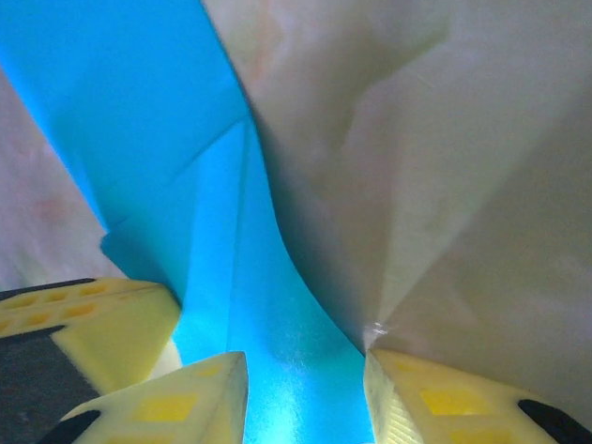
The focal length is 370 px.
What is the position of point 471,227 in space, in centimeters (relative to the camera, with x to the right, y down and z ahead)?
(3.1, 0.1, 6.5)

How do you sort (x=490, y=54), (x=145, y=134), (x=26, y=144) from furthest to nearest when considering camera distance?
(x=26, y=144) > (x=145, y=134) > (x=490, y=54)

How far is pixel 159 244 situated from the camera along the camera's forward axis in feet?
0.423

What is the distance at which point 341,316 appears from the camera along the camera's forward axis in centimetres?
9.2

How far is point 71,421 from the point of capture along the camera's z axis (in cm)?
6.2

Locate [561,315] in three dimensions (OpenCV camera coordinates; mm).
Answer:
(45, 16, 61)

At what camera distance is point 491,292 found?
67mm

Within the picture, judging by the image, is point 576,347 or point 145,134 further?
point 145,134

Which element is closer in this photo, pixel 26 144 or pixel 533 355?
pixel 533 355

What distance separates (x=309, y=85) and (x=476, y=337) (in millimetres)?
61

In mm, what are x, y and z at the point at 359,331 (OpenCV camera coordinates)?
(16, 27, 90)

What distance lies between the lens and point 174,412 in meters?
0.073

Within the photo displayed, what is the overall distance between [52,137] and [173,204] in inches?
2.91

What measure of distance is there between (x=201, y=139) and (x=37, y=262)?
0.198 m

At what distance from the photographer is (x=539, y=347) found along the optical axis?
65 mm

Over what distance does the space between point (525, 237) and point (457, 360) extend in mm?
32

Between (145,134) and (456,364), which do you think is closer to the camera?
(456,364)

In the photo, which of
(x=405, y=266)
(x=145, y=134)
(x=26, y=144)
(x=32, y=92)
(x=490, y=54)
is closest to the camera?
(x=490, y=54)

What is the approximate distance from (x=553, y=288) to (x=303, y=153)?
53 mm

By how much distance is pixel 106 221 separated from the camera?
146 mm

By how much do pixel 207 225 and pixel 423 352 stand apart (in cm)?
6.8

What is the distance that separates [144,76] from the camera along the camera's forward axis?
0.101 metres

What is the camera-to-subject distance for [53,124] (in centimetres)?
14.3
